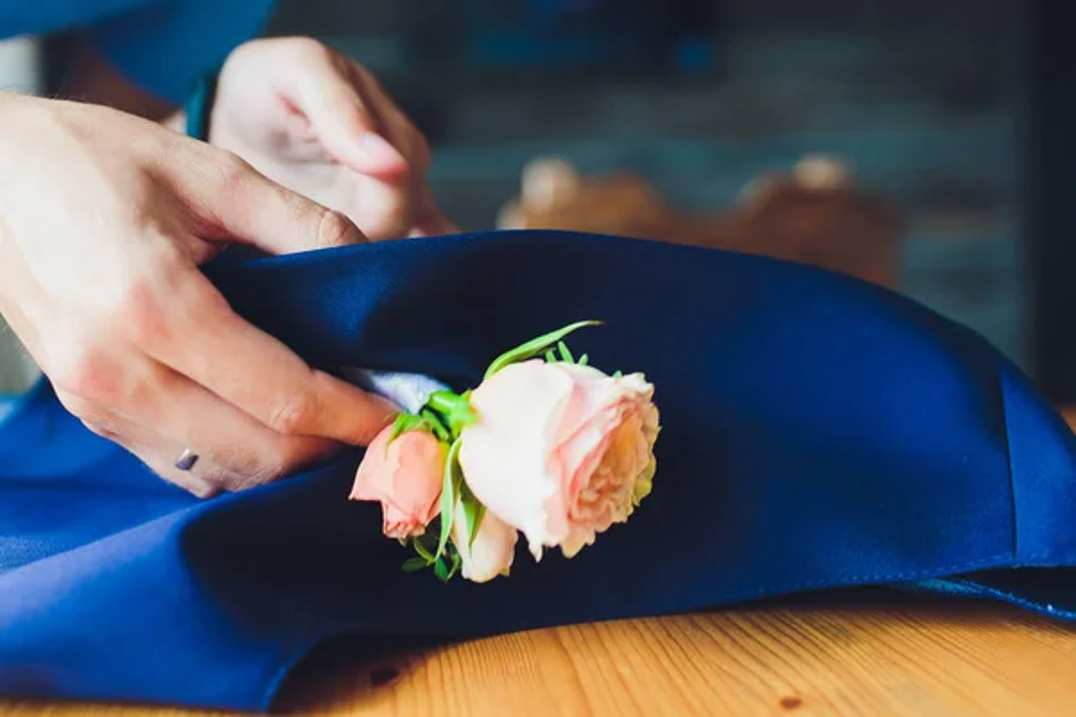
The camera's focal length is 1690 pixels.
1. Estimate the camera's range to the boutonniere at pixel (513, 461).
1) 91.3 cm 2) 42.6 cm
2
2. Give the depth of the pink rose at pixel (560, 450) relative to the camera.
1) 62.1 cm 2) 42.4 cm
2
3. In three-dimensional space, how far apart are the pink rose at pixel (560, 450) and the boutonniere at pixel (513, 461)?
1.2 cm
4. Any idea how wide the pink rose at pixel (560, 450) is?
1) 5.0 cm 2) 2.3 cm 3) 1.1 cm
1
